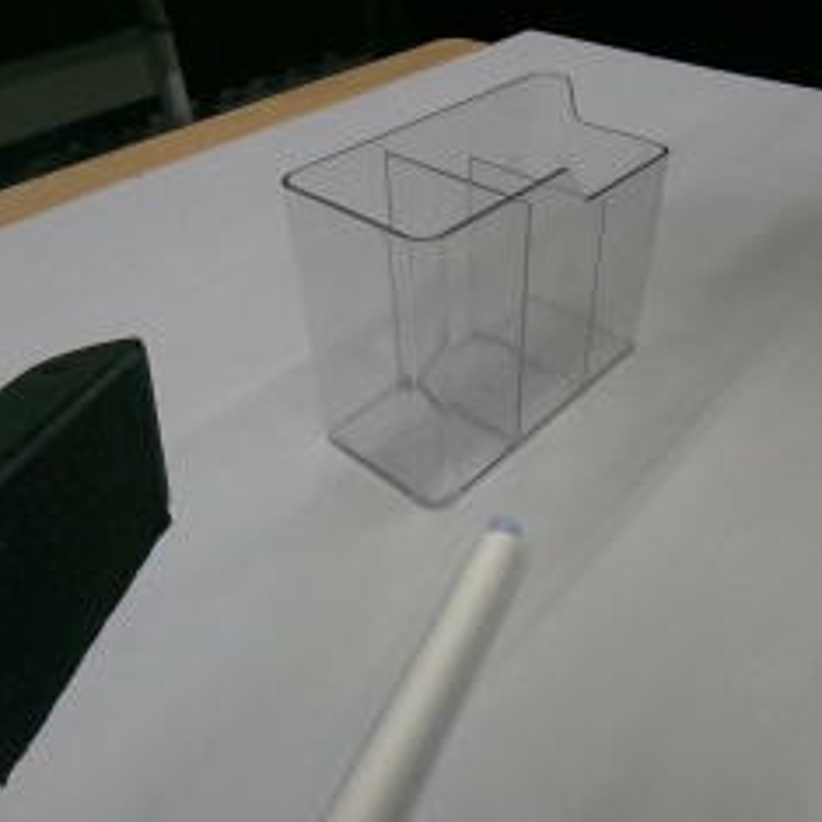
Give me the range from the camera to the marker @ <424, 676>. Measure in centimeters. 20.1 cm
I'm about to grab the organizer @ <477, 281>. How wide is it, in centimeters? 13.3 cm
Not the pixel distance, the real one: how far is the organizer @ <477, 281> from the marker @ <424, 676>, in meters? 0.108 m
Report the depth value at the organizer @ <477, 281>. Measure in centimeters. 21.4 cm
